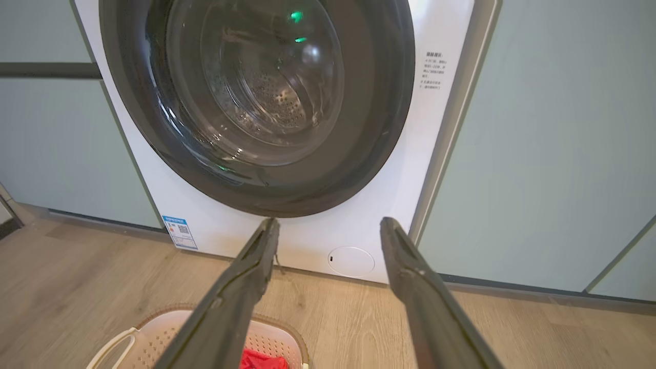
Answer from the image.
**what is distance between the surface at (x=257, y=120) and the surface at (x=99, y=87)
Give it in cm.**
My estimate is 31.4 centimetres.

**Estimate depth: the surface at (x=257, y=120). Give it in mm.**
The depth is 469 millimetres.

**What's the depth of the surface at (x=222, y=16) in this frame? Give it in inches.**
Its depth is about 15.0 inches.

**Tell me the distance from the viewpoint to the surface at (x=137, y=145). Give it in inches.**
Maybe 20.3 inches.

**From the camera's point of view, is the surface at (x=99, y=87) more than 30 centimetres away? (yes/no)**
yes

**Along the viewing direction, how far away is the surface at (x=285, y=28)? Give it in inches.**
Maybe 14.8 inches.

